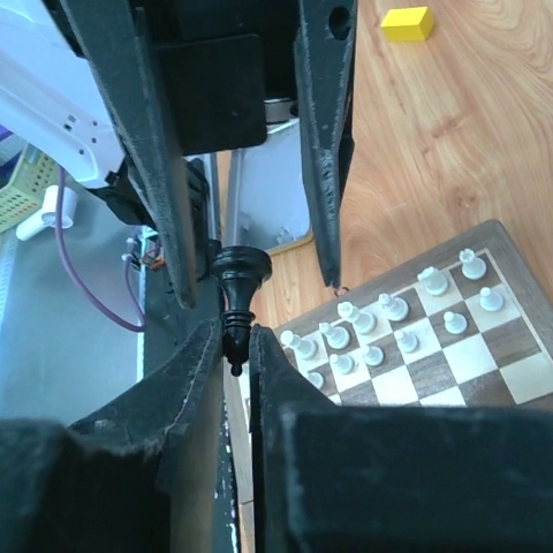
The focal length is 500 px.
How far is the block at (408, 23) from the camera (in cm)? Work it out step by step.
Actual span ≈ 5.6 cm
Opposite edges: (381, 26), (433, 22)
Span in the image = √((433 − 381)² + (26 − 22)²) = 52 px
Distance = focal length × actual span / span in the image = 500 × 5.6 / 52 = 53.8 cm
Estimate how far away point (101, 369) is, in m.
0.645
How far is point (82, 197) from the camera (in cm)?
86.7
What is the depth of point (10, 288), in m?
0.885
